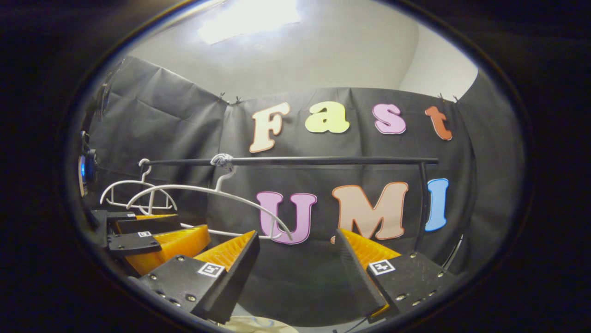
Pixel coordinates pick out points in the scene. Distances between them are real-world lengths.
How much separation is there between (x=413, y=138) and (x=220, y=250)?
943 mm

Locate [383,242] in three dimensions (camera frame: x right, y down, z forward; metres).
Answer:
(0.396, 0.366, 0.500)

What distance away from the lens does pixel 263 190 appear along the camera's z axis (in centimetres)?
69.6

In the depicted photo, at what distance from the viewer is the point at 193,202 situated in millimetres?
603

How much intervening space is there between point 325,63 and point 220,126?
0.965 m

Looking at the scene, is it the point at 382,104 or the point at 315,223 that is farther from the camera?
the point at 382,104

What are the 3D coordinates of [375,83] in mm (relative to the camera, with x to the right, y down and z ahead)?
(664, -824, 897)

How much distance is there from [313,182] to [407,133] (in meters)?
0.641

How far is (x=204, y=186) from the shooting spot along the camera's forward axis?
0.648 meters

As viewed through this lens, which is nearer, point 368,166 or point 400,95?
point 368,166

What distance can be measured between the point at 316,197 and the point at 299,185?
0.315 feet

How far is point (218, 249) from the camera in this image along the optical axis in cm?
9.3

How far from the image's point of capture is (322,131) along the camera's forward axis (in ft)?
2.417

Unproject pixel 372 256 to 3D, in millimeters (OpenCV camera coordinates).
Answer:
(58, 74, 82)

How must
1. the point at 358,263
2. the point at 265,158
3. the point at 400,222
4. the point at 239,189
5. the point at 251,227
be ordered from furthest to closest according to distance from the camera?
the point at 239,189 → the point at 251,227 → the point at 400,222 → the point at 265,158 → the point at 358,263

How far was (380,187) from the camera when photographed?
561 millimetres

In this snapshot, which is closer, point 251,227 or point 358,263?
point 358,263

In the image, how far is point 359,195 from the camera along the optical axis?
555mm

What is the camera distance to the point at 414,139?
2.011 ft

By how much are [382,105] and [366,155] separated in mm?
468

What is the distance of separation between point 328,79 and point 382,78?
49.5 centimetres

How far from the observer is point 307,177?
65.3 centimetres

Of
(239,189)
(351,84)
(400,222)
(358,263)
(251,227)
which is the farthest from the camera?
(351,84)
